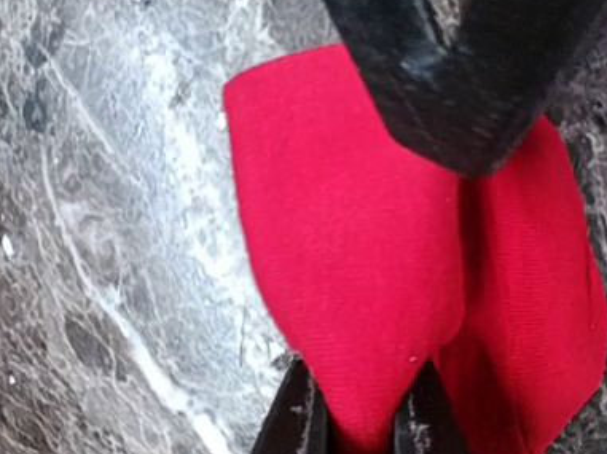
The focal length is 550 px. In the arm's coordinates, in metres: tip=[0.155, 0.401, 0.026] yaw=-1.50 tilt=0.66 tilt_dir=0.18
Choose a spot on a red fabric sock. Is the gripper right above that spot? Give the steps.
Red fabric sock: at (392, 262)
Going straight down, the gripper lands at: (360, 353)
Gap right in the image ≈ 0.005 m
Gap up in the image ≈ 0.015 m
Image right, in the arm's axes = (cos(yaw), sin(yaw)) = (cos(-1.50), sin(-1.50)) = (0.071, -0.997)
Image up, in the arm's axes = (-sin(yaw), cos(yaw)) = (0.997, 0.071)
Move = gap right × image right + gap up × image up = 0.005 × (0.071, -0.997) + 0.015 × (0.997, 0.071) = (0.015, -0.004) m
Target = tip + move = (0.155, 0.401) + (0.015, -0.004) = (0.170, 0.397) m
Distance to move = √(0.015² + (-0.004)²) = 0.016 m
Lined up (within 0.02 m)? 0.016 < 0.02, so yes
